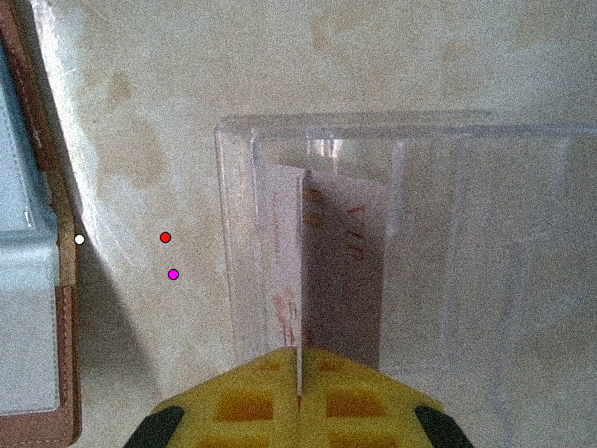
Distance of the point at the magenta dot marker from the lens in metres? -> 0.146 m
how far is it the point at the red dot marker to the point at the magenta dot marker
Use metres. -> 0.016 m
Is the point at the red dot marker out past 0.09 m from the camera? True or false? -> true
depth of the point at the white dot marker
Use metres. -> 0.141 m
